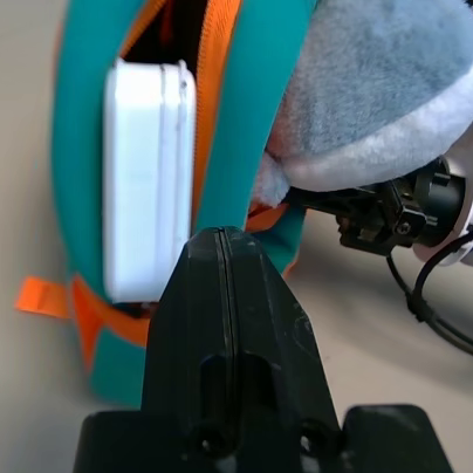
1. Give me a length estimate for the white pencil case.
81 millimetres
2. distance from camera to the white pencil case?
154 millimetres
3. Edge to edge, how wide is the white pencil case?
30 millimetres
